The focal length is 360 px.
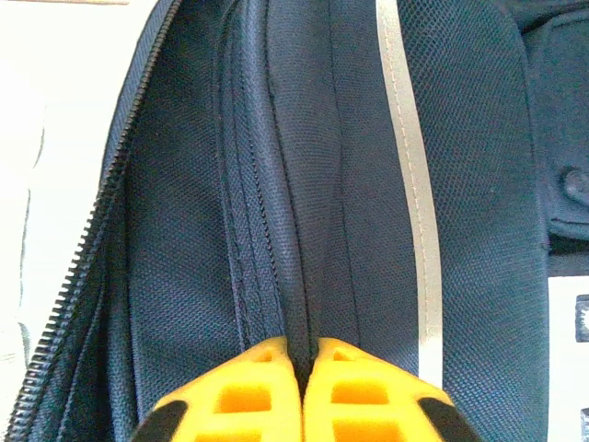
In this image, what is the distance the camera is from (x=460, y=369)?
12.7 cm

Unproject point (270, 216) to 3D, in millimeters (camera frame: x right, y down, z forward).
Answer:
(-6, -1, 82)

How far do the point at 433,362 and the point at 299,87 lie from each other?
4.02 inches

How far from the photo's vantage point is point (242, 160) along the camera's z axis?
98 millimetres

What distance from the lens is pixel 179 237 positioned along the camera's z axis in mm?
104

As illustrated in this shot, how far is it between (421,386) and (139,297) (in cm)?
7.5

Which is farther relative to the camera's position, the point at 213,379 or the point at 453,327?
the point at 453,327

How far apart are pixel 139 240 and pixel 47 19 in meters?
0.403

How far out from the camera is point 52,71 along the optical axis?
1.176 ft

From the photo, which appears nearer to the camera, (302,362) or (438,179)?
(302,362)

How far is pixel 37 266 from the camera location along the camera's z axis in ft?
1.086

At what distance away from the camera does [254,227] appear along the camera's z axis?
9.4 centimetres

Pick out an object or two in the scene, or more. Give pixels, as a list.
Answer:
- open zipper (97, 239)

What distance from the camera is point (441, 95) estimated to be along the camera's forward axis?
0.130m

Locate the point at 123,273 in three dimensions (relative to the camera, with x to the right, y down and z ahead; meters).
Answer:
(-0.048, 0.014, 0.099)

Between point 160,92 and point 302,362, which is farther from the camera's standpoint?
point 160,92

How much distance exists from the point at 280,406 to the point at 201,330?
0.046 m

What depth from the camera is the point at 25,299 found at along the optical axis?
1.078 ft
